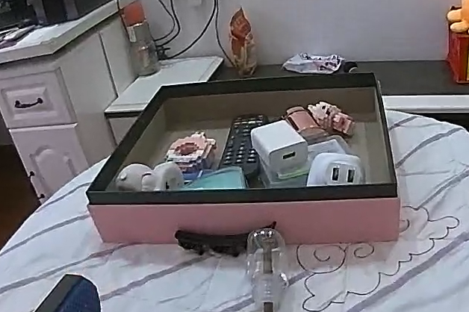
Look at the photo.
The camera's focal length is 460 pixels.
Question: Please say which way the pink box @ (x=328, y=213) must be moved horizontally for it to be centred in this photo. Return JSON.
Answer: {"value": "left"}

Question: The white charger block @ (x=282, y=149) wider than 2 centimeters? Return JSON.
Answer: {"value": true}

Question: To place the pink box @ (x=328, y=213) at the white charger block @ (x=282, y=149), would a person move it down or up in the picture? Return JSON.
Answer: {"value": "up"}

